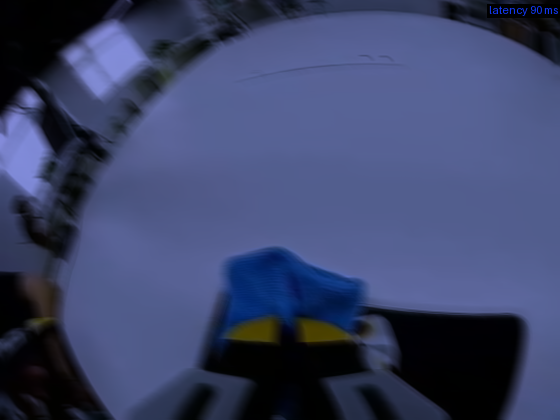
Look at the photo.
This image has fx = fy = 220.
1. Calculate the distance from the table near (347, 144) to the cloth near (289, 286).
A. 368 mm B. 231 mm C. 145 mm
C.
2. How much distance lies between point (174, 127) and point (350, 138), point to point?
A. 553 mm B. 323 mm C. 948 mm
B.
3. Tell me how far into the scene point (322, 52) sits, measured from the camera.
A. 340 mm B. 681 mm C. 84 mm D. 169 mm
A.
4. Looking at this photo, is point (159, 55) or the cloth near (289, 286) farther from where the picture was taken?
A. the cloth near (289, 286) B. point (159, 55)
B.
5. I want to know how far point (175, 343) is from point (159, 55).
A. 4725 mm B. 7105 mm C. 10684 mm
A.
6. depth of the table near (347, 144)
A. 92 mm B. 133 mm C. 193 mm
C.
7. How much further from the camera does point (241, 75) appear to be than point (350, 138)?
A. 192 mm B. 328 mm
A.
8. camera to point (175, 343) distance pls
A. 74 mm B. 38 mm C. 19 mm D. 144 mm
D.
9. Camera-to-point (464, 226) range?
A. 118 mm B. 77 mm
A.
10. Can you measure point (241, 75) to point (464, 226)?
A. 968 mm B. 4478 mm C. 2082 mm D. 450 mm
D.
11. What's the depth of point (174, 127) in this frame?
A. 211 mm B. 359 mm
B.
